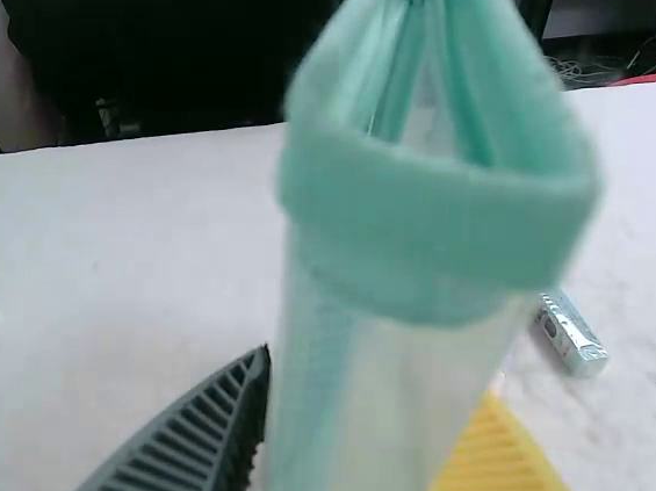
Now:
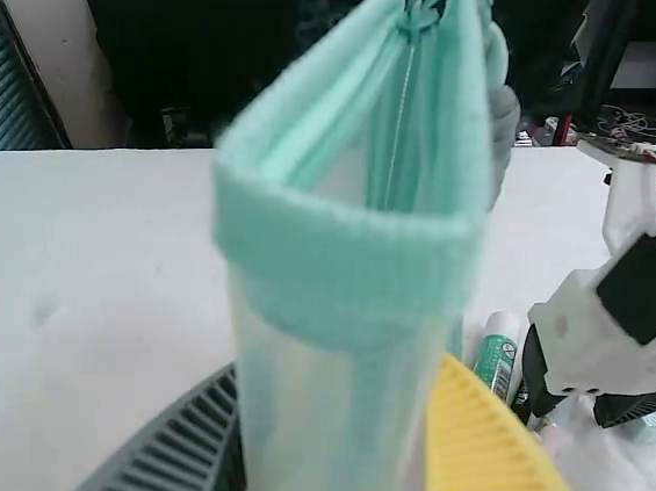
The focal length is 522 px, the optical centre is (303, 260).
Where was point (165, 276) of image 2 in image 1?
[104, 275]
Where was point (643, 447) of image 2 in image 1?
[582, 381]
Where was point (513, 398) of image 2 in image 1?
hidden
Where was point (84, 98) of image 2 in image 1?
[8, 99]
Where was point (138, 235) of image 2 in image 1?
[72, 235]
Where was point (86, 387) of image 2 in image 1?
[32, 397]
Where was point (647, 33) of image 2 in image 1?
out of view
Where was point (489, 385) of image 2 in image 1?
hidden
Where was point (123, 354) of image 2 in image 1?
[68, 359]
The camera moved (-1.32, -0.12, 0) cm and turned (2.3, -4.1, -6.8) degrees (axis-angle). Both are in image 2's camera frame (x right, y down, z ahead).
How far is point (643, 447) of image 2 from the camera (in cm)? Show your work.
Same point in image 1: (582, 381)
Lens distortion: small
With the camera's turn undone = (582, 381) rotated by (-2.3, 4.1, 6.8) degrees = (617, 445)
Disparity in x = 617 − 643 = -26 px
Pixels from centre = 617 − 303 = 314 px
Depth = (focal length × move right − pixels from centre × move ahead) ÷ disparity = (522 × (-1.32) − 314 × 0) ÷ (-26) = (-689.04 − 0) ÷ (-26) = -689.04 ÷ (-26) = 26.5 cm
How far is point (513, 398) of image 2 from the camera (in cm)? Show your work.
Same point in image 1: hidden, so can't triangulate
Estimated depth ≈ 27.3 cm
